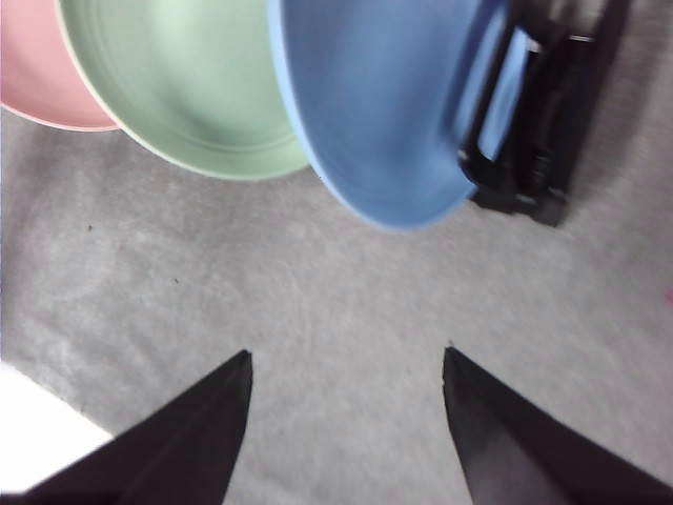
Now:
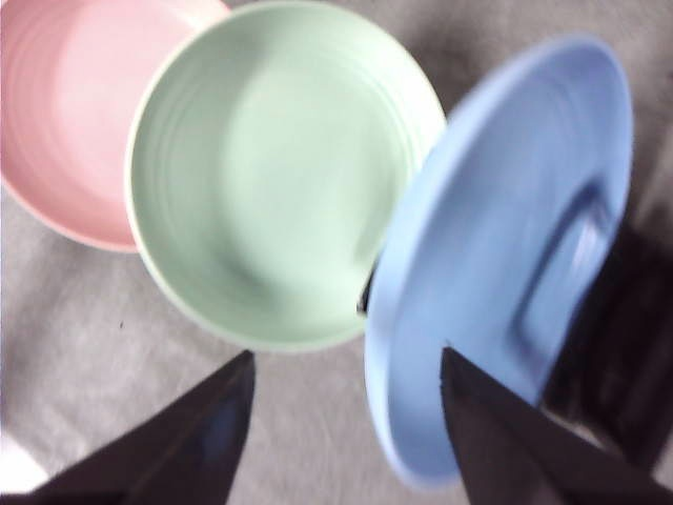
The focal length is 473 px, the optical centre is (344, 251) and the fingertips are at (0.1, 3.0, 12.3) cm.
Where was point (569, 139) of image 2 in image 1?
out of view
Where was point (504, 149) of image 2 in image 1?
out of view
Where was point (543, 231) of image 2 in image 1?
[461, 28]
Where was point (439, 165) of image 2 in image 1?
out of view
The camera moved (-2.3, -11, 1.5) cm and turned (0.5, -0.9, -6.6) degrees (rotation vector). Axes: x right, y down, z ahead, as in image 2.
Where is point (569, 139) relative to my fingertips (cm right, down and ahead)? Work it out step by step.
Same point in image 1: out of view, so can't triangulate
Depth by eye ~ 21.8 cm
Right of the camera = (x - centre x) * depth / focal length = (569 - 344) * 21.8 / 473 = 10.4 cm
Down from the camera = (y - centre y) * depth / focal length = (139 - 251) * 21.8 / 473 = -5.2 cm
From the fingertips = (right, down, depth) - fingertips = (10.4, -5.2, 21.8) - (0.1, 3.0, 12.3) = (10.3, -8.2, 9.5) cm
Between the fingers? no
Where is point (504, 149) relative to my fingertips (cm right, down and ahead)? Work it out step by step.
Same point in image 1: out of view, so can't triangulate
Depth by eye ~ 18.9 cm
Right of the camera = (x - centre x) * depth / focal length = (504 - 344) * 18.9 / 473 = 6.4 cm
Down from the camera = (y - centre y) * depth / focal length = (149 - 251) * 18.9 / 473 = -4.1 cm
From the fingertips = (right, down, depth) - fingertips = (6.4, -4.1, 18.9) - (0.1, 3.0, 12.3) = (6.3, -7.1, 6.6) cm
Between the fingers? no
